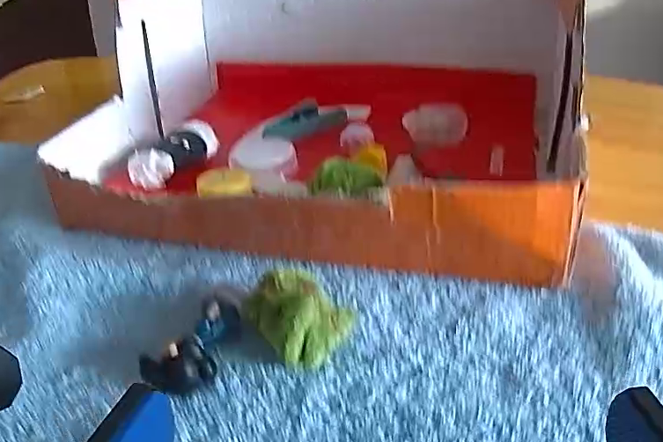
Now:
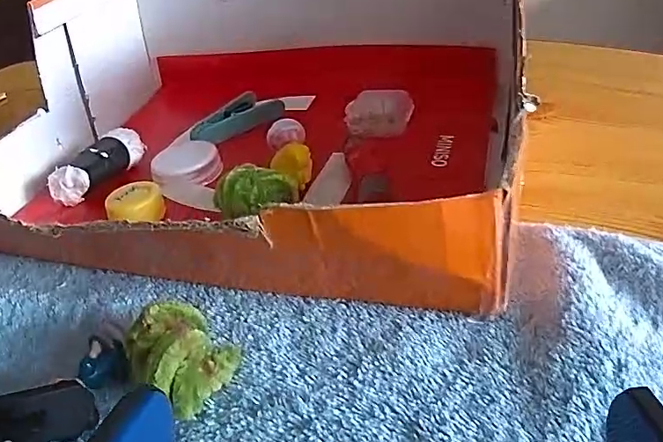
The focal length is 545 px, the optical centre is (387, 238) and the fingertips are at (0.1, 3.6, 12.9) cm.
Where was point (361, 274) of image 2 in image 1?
[458, 248]
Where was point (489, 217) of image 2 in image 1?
[569, 203]
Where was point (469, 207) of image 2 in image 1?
[556, 192]
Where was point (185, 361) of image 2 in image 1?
[319, 314]
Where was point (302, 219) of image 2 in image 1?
[425, 195]
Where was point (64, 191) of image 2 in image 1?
[146, 175]
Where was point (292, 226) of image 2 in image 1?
[413, 201]
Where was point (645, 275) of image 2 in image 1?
out of view
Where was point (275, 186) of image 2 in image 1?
[368, 176]
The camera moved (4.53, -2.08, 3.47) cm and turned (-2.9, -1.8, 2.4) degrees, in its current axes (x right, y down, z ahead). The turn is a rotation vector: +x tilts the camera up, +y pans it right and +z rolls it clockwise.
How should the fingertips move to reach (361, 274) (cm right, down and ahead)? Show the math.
Match in image 1: (458, 248)
Lens distortion: small
Without the rotation = (458, 248) rotated by (2.9, 1.8, -2.4) degrees = (475, 217)
Shift in x = 475 - 361 = 114 px
Pixels from centre = 475 - 387 = 88 px
Depth = (focal length × move right - pixels from centre × move ahead) / shift = (545 × 4.53 - 88 × 3.47) / 114 = (2468.85 - 305.36) / 114 = 2163.49 / 114 = 19.0 cm
Right of the camera = (x - centre x) × depth / focal length = (361 - 387) × 19.0 / 545 = -0.9 cm
Down from the camera = (y - centre y) × depth / focal length = (274 - 238) × 19.0 / 545 = 1.3 cm
Offset = (right, down, depth) - fingertips = (-0.9, 1.3, 19.0) - (0.1, 3.6, 12.9) = (-1.0, -2.3, 6.1) cm
If I closed now, would that point be between the fingertips? no
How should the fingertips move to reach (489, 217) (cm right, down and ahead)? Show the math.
Match in image 1: (569, 203)
Lens distortion: too large to triangulate
Depth by eye ≈ 16.4 cm
Right of the camera = (x - centre x) × depth / focal length = (489 - 387) × 16.4 / 545 = 3.1 cm
Down from the camera = (y - centre y) × depth / focal length = (217 - 238) × 16.4 / 545 = -0.6 cm
Offset = (right, down, depth) - fingertips = (3.1, -0.6, 16.4) - (0.1, 3.6, 12.9) = (3.0, -4.2, 3.5) cm
If I closed now, would that point be between the fingertips? no
